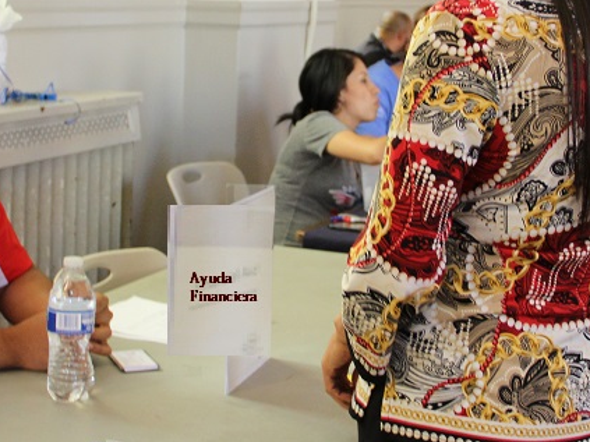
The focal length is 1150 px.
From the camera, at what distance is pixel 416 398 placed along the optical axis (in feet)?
4.45

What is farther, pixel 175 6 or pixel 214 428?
pixel 175 6

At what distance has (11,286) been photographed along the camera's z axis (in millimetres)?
2391

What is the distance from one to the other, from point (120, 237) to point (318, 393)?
2320 mm

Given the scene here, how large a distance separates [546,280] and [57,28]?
9.27 feet

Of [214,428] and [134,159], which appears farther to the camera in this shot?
[134,159]

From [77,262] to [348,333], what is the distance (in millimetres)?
617

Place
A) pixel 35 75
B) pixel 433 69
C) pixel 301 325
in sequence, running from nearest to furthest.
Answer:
pixel 433 69
pixel 301 325
pixel 35 75

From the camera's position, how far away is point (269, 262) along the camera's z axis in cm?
180

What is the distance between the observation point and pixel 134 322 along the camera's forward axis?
2.26 metres

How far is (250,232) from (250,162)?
2.94m

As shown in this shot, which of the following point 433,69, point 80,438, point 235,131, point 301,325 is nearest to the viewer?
point 433,69

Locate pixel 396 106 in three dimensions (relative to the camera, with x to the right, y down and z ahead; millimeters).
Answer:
(116, -130, 1307)

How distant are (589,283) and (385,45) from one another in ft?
14.6

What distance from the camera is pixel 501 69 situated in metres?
1.25

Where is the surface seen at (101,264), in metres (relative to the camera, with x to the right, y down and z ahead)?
(-0.45, 0.10, 2.69)

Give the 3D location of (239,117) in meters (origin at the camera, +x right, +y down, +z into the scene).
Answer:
(-0.22, -0.41, 4.54)

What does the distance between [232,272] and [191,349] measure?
0.46 feet

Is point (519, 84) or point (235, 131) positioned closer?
point (519, 84)

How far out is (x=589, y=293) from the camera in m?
1.35

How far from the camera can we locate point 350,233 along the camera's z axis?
345 centimetres

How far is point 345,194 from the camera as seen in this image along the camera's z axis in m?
4.05

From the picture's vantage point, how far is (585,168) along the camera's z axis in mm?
1285
